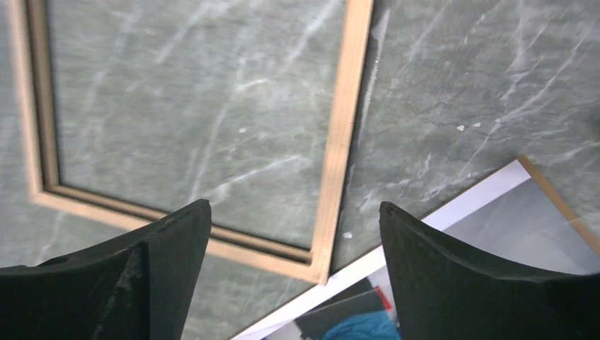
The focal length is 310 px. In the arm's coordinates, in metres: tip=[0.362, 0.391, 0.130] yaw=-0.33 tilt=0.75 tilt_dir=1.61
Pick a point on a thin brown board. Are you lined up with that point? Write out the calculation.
Thin brown board: pixel (562, 205)
Where the gripper would land, going straight down: (336, 172)
Offset right in the picture ~ 0.155 m
Offset up in the picture ~ -0.018 m
Picture right, in the arm's axes = (cos(yaw), sin(yaw)) = (cos(-0.33), sin(-0.33)) = (0.946, -0.324)
Picture up, in the arm's axes = (-sin(yaw), cos(yaw)) = (0.324, 0.946)
Move = offset right * picture right + offset up * picture up = 0.155 * (0.946, -0.324) + (-0.018) * (0.324, 0.946) = (0.141, -0.067) m
New position = tip + move = (0.362, 0.391) + (0.141, -0.067) = (0.503, 0.324) m
Length of the move = sqrt(0.141**2 + (-0.067)**2) = 0.156 m
Lined up (within 0.02 m)? 0.156 >= 0.02, so no
